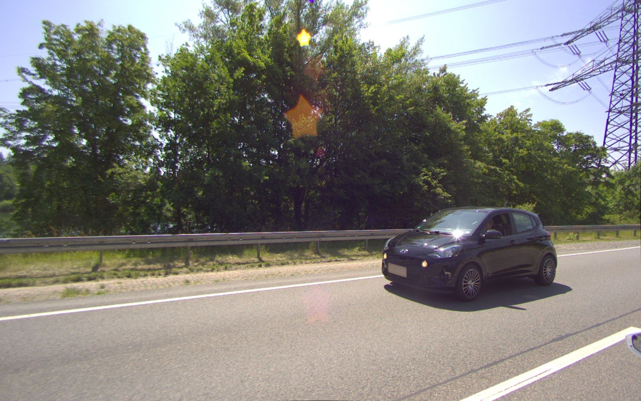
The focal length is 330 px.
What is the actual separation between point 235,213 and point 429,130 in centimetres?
1231

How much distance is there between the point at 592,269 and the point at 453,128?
1253 centimetres

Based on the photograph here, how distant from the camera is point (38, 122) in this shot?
1263 cm

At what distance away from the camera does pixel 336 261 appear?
30.9ft

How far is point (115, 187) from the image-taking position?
1223cm

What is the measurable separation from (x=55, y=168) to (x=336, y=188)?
36.1ft

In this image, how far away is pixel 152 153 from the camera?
44.8 ft

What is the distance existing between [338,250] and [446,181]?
365 inches

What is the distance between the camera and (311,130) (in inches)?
590

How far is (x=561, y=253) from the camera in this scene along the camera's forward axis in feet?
22.7

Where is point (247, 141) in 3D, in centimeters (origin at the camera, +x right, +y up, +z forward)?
(-336, 261, 1463)

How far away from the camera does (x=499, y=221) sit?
8.08 m

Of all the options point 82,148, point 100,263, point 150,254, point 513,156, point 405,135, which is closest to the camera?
point 100,263

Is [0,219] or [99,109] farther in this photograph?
[99,109]

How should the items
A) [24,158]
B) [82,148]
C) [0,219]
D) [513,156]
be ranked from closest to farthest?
[0,219] < [24,158] < [82,148] < [513,156]

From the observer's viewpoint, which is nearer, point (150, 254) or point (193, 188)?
point (150, 254)

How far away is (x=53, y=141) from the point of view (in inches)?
560

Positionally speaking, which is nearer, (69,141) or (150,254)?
(150,254)

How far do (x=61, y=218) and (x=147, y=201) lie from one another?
3558mm

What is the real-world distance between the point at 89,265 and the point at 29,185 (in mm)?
7696

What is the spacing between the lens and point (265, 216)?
16.5 metres

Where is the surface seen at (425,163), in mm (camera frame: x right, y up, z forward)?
(5515, 2012, 17656)

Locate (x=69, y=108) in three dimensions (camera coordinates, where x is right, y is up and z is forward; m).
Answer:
(-9.96, 3.55, 12.91)
